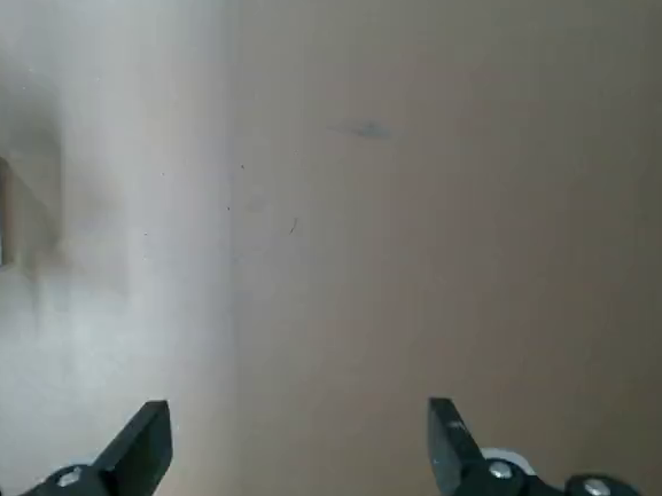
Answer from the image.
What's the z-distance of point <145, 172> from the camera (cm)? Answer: Around 56.7 centimetres.
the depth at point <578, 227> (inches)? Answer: It's roughly 21.5 inches from the lens.
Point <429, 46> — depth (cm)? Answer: Maybe 53.0 centimetres.
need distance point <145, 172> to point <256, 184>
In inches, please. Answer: 5.7 inches or so.
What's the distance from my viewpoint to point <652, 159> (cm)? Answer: It's roughly 53.2 centimetres from the lens.
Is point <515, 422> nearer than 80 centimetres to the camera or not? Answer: yes
